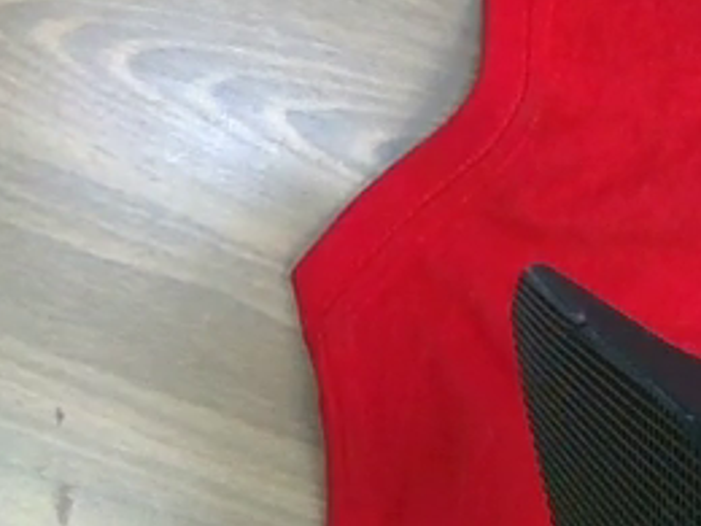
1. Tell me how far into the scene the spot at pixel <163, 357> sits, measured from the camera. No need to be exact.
Depth: 31 centimeters.
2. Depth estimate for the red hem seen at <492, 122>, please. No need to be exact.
About 31 centimeters from the camera.
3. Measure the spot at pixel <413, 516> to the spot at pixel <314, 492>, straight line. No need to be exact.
That's roughly 3 centimeters.
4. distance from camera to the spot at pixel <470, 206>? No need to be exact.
About 31 centimeters from the camera.
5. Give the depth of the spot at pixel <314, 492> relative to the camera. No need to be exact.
Around 32 centimeters.
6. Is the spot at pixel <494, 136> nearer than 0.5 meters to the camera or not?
Yes
